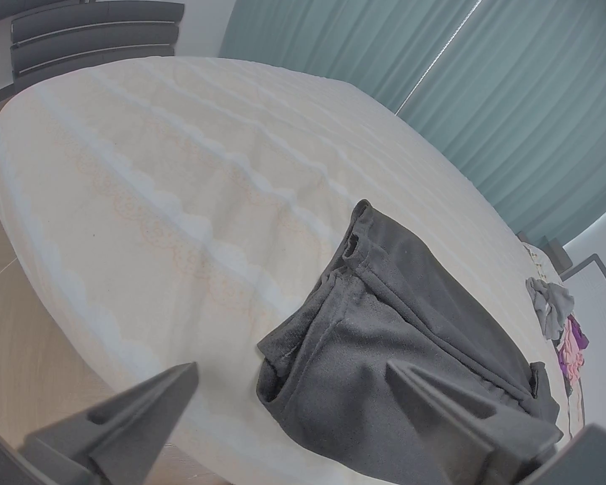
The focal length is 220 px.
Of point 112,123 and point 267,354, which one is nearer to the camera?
point 267,354

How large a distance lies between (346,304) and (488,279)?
0.369 m

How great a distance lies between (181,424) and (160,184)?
0.146 meters

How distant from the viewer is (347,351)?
117 millimetres

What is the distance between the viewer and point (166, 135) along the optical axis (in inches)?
6.54

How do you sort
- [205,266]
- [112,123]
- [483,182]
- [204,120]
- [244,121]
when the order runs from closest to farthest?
[205,266]
[112,123]
[204,120]
[244,121]
[483,182]

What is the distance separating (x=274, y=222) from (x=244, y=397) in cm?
11.7

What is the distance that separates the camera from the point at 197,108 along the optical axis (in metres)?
0.219

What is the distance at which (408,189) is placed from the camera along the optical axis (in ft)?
1.161

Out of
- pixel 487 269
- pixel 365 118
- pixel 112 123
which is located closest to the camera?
pixel 112 123

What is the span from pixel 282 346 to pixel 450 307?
0.584ft

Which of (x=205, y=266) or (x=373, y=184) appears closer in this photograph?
(x=205, y=266)

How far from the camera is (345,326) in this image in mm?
123

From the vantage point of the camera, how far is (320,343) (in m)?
0.112

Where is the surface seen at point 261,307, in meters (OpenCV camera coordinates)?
(-0.023, 0.037, 0.118)

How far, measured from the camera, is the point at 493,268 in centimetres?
37.6

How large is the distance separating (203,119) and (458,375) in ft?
1.173

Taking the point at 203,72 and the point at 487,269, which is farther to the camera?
the point at 487,269

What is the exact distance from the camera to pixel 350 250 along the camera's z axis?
175 millimetres

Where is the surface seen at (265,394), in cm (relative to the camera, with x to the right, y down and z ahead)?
(-1.8, 7.5, 9.1)

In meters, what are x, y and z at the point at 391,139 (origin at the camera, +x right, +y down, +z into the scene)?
(0.246, -0.289, 0.558)

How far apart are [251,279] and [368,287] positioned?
86 mm

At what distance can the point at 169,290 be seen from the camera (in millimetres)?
99
